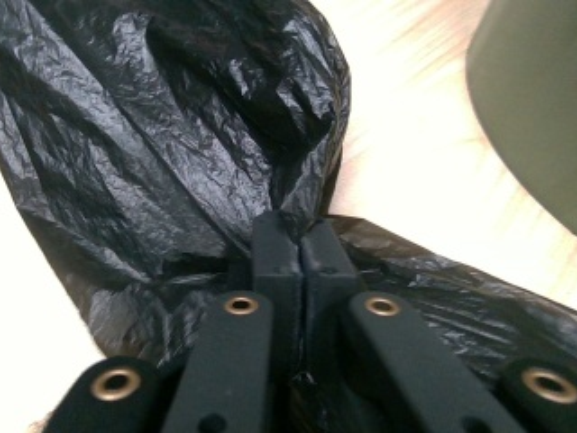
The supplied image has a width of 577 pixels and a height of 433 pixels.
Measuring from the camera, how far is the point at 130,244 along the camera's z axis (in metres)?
0.090

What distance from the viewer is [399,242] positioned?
4.04 inches

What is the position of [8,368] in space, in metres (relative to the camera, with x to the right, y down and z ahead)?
(-0.071, 0.039, 0.092)

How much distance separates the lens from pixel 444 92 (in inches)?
6.13

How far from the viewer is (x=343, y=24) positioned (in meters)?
0.169

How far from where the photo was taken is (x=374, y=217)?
12.2cm

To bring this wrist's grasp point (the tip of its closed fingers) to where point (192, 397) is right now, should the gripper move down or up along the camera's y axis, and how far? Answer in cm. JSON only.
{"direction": "down", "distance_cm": 1.8}

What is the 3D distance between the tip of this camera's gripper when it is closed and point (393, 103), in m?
0.073

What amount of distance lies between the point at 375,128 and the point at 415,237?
43 mm

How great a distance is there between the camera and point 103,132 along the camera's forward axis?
0.105m

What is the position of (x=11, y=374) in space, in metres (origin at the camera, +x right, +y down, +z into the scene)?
(-0.070, 0.040, 0.092)

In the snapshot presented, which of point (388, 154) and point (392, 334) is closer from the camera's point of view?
point (392, 334)

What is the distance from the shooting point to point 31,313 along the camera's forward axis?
9.9 centimetres

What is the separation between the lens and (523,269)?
124 mm

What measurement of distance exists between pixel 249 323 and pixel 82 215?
5.6 cm

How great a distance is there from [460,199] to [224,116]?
0.266 feet

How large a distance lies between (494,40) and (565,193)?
0.056 m

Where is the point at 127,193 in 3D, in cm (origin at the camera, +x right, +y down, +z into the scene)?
(-4.1, -0.6, 9.5)

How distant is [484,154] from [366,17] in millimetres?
79

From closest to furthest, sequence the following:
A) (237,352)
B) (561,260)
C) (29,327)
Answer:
(237,352) < (29,327) < (561,260)

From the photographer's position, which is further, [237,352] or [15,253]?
[15,253]

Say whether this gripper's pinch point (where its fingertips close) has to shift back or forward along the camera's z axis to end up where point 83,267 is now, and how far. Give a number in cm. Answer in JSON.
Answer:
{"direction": "back", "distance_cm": 2.6}

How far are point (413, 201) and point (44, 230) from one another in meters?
0.109

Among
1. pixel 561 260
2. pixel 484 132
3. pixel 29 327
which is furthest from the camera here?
pixel 484 132

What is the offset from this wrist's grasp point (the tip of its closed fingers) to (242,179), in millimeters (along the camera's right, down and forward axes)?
(-12, -16, -13)

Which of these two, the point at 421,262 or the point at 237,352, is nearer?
the point at 237,352

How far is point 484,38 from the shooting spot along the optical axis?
14.7cm
